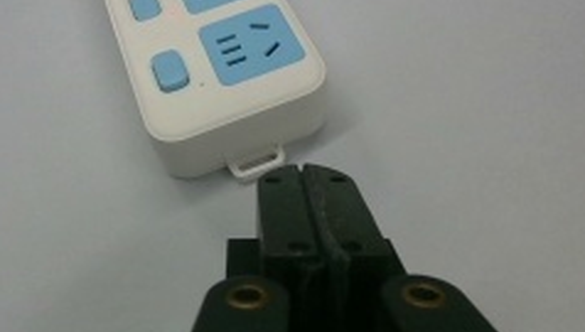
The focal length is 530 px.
Does the point at (207, 111) fall at a range of less than 8 centimeters from the camera? Return a boolean.
Answer:
false
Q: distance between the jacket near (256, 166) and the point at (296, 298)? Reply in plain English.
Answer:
I don't see the jacket anywhere in the frame.
Find the strip. Give the pixel, then the depth in centimetres.
Answer:
(207, 15), 22 centimeters
